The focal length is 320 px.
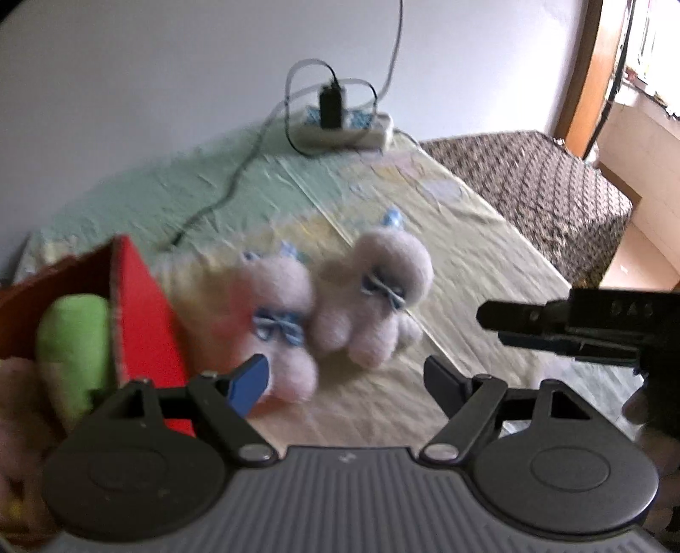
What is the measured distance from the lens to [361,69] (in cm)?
54.0

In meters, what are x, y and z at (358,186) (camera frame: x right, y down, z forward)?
(0.011, -0.131, 0.414)

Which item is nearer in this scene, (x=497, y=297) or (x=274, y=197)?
(x=497, y=297)

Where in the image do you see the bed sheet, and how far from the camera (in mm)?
[468,264], 328 mm

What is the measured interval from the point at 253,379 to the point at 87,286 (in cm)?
17.6

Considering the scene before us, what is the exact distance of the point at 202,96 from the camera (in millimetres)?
437

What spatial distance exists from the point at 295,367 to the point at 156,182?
16.56 inches

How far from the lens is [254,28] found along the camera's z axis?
15.28 inches

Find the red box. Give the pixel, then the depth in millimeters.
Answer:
[145,306], 178 millimeters

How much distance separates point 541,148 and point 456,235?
2.507ft

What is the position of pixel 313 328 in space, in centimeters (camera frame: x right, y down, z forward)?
(-2.8, 3.4, 23.8)

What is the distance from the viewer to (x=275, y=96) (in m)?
0.506

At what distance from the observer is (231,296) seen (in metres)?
0.223

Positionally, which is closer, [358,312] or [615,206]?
[358,312]

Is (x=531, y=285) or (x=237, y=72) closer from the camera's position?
(x=531, y=285)

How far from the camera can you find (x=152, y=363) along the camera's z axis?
157 millimetres

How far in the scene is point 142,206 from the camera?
0.396m

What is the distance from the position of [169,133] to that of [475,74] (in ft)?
2.412

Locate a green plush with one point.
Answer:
(75, 340)

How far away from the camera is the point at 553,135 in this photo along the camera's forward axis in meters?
0.977
